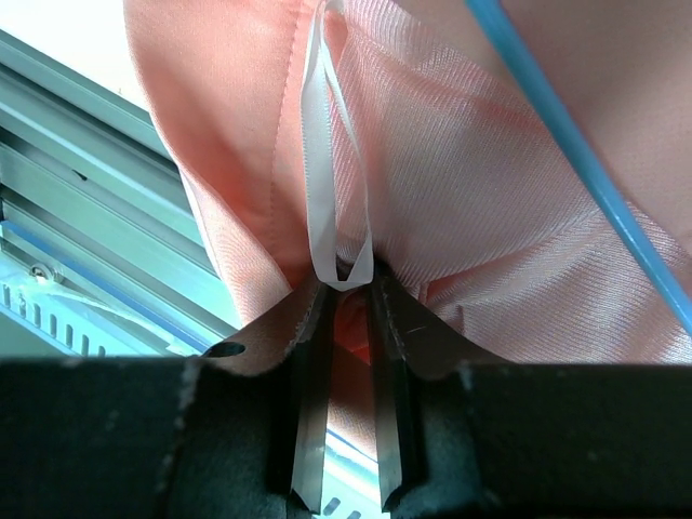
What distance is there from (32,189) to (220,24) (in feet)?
0.47

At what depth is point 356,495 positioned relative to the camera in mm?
183

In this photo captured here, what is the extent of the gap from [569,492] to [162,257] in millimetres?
179

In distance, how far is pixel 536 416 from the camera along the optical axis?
1.26 inches

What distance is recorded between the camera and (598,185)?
0.322 ft

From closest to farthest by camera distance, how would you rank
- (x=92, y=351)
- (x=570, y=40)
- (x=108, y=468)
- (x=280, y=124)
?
(x=108, y=468), (x=570, y=40), (x=280, y=124), (x=92, y=351)

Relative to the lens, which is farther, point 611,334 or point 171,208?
point 171,208

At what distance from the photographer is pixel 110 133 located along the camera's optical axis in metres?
0.16

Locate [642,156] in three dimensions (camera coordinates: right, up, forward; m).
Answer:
(0.065, 0.024, 0.093)

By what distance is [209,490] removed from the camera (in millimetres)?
37

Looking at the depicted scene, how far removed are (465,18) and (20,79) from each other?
17.9 cm

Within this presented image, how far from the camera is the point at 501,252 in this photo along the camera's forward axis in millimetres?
110

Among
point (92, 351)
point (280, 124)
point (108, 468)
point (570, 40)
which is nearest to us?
point (108, 468)

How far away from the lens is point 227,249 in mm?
130

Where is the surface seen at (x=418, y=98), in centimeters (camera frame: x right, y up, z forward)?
(1.6, 4.0, 10.2)

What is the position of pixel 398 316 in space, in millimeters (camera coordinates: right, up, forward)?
(10, -11, 87)

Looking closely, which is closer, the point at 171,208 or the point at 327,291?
the point at 327,291

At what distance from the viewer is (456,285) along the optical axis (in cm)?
11.9

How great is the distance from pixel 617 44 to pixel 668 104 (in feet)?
0.06

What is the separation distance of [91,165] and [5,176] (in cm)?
5.8

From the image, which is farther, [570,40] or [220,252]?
[220,252]

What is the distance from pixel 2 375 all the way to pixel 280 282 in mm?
98

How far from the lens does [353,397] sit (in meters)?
0.12
